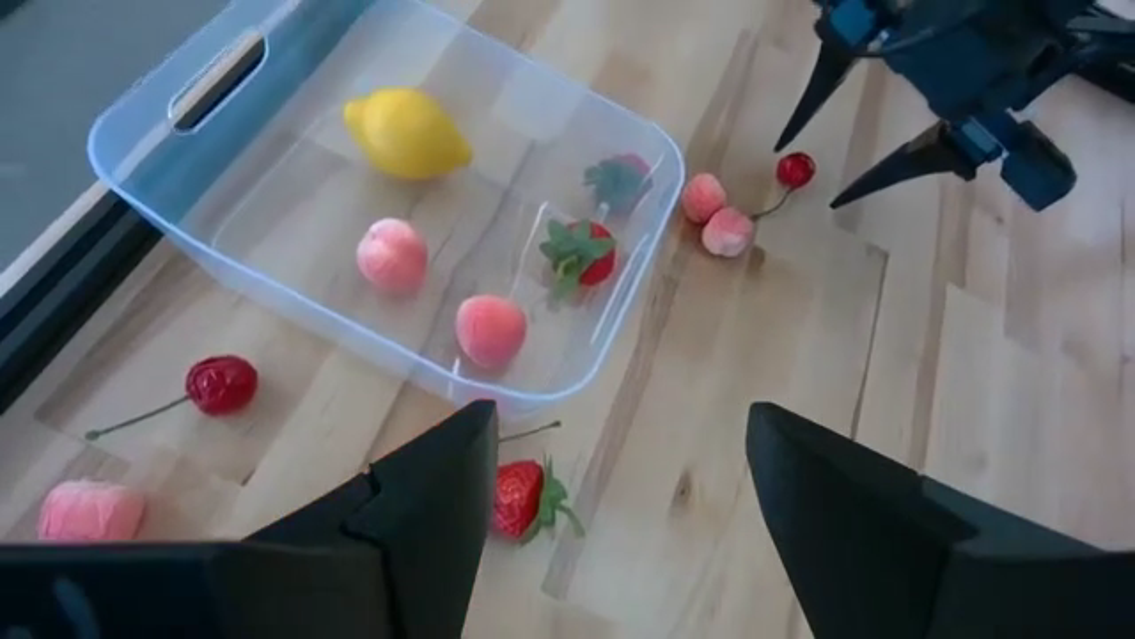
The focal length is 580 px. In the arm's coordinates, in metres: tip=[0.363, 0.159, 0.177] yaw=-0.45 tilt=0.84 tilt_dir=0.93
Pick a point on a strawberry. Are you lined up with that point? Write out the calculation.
Strawberry: at (520, 497)
Going straight down, the gripper lands at: (530, 529)
Offset right in the picture ≈ -0.006 m
Offset up in the picture ≈ 0.012 m
Picture right, in the arm's axes = (cos(yaw), sin(yaw)) = (cos(-0.45), sin(-0.45)) = (0.900, -0.435)
Picture up, in the arm's axes = (-sin(yaw), cos(yaw)) = (0.435, 0.900)
Move = offset right × picture right + offset up × picture up = -0.006 × (0.900, -0.435) + 0.012 × (0.435, 0.900) = (0.000, 0.013) m
Target = tip + move = (0.363, 0.159) + (0.000, 0.013) = (0.363, 0.172) m
Distance to move = √(0.000² + 0.013²) = 0.013 m
Lined up (within 0.02 m)? 0.013 < 0.02, so yes
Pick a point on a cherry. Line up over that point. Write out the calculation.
Cherry: at (224, 384)
Going straight down, the gripper lands at: (530, 529)
Offset right in the picture ≈ -0.126 m
Offset up in the picture ≈ 0.052 m
Picture right, in the arm's axes = (cos(yaw), sin(yaw)) = (cos(-0.45), sin(-0.45)) = (0.900, -0.435)
Picture up, in the arm's axes = (-sin(yaw), cos(yaw)) = (0.435, 0.900)
Move = offset right × picture right + offset up × picture up = -0.126 × (0.900, -0.435) + 0.052 × (0.435, 0.900) = (-0.091, 0.102) m
Target = tip + move = (0.363, 0.159) + (-0.091, 0.102) = (0.272, 0.261) m
Distance to move = √((-0.091)² + 0.102²) = 0.137 m
Lined up before the move (within 0.02 m)? 0.137 ≥ 0.02, so no
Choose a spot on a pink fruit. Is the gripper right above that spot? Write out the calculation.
Pink fruit: at (89, 512)
Going straight down, the gripper lands at: (530, 529)
Offset right in the picture ≈ -0.157 m
Offset up in the picture ≈ 0.002 m
Picture right, in the arm's axes = (cos(yaw), sin(yaw)) = (cos(-0.45), sin(-0.45)) = (0.900, -0.435)
Picture up, in the arm's axes = (-sin(yaw), cos(yaw)) = (0.435, 0.900)
Move = offset right × picture right + offset up × picture up = -0.157 × (0.900, -0.435) + 0.002 × (0.435, 0.900) = (-0.140, 0.070) m
Target = tip + move = (0.363, 0.159) + (-0.140, 0.070) = (0.223, 0.229) m
Distance to move = √((-0.140)² + 0.070²) = 0.157 m
Lined up (within 0.02 m)? 0.157 ≥ 0.02, so no
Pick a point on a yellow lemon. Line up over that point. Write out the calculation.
Yellow lemon: at (408, 132)
Going straight down, the gripper lands at: (530, 529)
Offset right in the picture ≈ -0.068 m
Offset up in the picture ≈ 0.175 m
Picture right, in the arm's axes = (cos(yaw), sin(yaw)) = (cos(-0.45), sin(-0.45)) = (0.900, -0.435)
Picture up, in the arm's axes = (-sin(yaw), cos(yaw)) = (0.435, 0.900)
Move = offset right × picture right + offset up × picture up = -0.068 × (0.900, -0.435) + 0.175 × (0.435, 0.900) = (0.015, 0.187) m
Target = tip + move = (0.363, 0.159) + (0.015, 0.187) = (0.378, 0.346) m
Distance to move = √(0.015² + 0.187²) = 0.188 m
Lined up before the move (within 0.02 m)? 0.188 ≥ 0.02, so no
